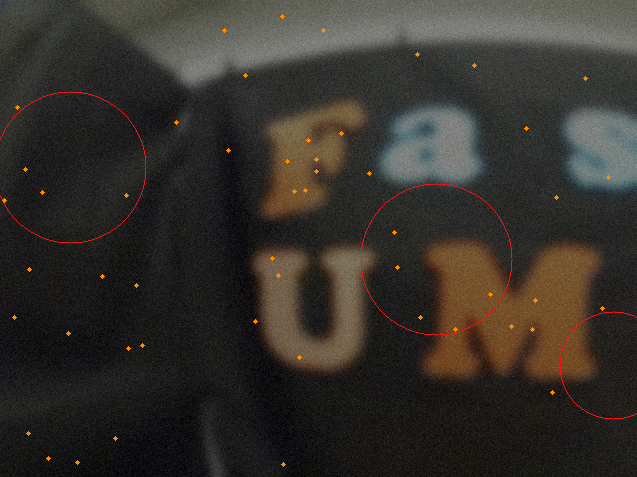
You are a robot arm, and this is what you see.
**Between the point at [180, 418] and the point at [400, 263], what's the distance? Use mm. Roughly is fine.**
744 millimetres or so.

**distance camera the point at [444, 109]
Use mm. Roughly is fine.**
Approximately 930 millimetres.

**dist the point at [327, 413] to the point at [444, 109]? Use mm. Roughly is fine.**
It's about 898 millimetres.

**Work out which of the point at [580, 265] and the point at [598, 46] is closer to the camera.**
The point at [580, 265], it seems.

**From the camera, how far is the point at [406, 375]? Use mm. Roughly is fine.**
Close to 827 millimetres.

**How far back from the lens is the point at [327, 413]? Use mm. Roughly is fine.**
903 millimetres.

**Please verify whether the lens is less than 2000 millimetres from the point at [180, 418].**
Yes.

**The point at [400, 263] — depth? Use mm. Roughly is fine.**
Estimated at 878 millimetres.

